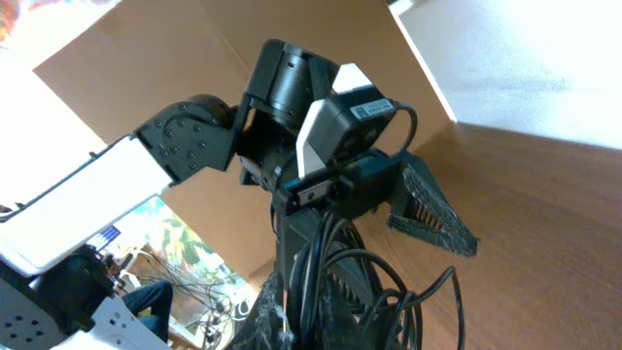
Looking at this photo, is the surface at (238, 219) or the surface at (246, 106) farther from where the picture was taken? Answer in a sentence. The surface at (238, 219) is further away.
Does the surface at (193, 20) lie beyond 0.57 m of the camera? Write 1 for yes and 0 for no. 1
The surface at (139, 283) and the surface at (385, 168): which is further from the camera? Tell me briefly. The surface at (139, 283), I'd say.
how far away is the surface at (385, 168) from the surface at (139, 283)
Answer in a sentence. I'd say 2.433 m.
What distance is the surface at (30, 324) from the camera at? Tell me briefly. 0.298 m, roughly.
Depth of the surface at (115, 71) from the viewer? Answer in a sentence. Its depth is about 0.760 m.
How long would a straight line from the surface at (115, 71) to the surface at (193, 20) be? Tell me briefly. 0.227 m or so.
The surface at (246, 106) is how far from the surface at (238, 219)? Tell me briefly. Straight line: 0.710 m.
